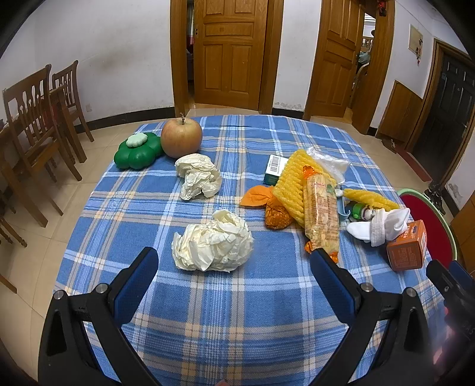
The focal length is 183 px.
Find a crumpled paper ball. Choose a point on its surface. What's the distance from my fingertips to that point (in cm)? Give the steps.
Where the fingertips would meet: at (235, 244), depth ≈ 13.1 cm
Crumpled paper ball: at (212, 245), depth ≈ 13.2 cm
Ahead = object depth − fingertip depth = 13.2 − 13.1 = 0.1 cm
Right of the fingertips ≈ -1.7 cm
Down from the fingertips ≈ 0.2 cm
Distance = √(ahead² + right² + down²) = √(0.1² + (-1.7)² + 0.2²) = 1.7 cm
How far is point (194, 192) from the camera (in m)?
0.218
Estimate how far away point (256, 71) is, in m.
1.566
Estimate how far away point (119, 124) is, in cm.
166.3
